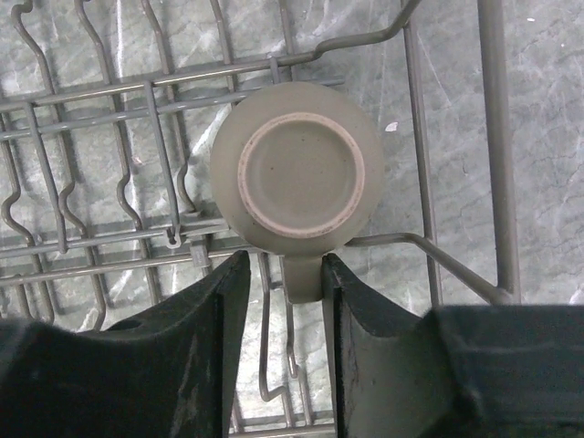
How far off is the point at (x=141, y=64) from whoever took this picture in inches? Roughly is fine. The depth is 7 inches.
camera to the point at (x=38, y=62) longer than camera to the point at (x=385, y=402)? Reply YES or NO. YES
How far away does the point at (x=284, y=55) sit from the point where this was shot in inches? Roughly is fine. 7 inches.
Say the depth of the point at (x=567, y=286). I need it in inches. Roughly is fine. I'd estimate 7 inches.
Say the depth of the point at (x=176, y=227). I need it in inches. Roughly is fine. Approximately 7 inches.
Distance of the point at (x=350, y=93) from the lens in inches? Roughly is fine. 7 inches.
